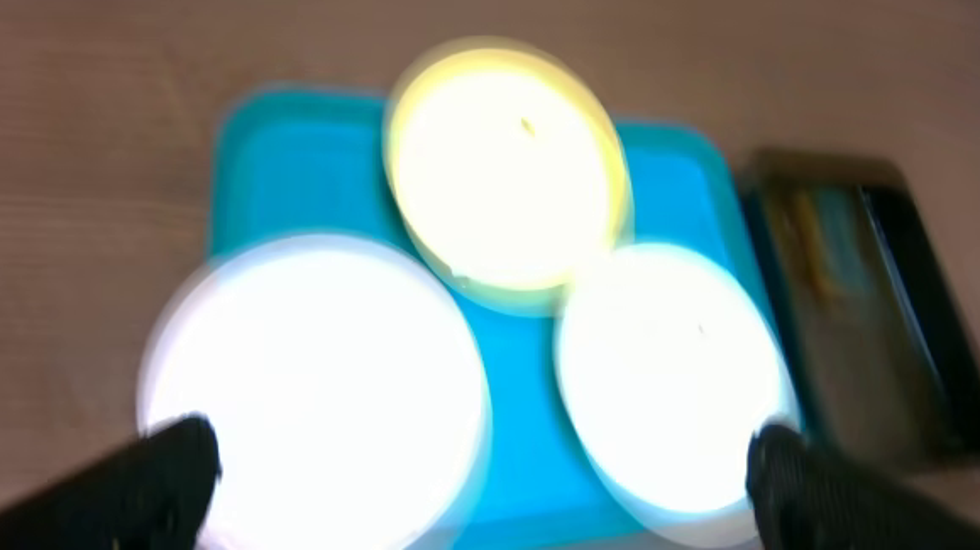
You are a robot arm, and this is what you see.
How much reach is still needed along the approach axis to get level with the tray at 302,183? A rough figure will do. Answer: 297 millimetres
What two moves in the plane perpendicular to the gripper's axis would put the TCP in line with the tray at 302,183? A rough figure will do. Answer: Left: 128 millimetres, down: 59 millimetres
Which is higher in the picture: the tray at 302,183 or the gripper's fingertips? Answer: The tray at 302,183
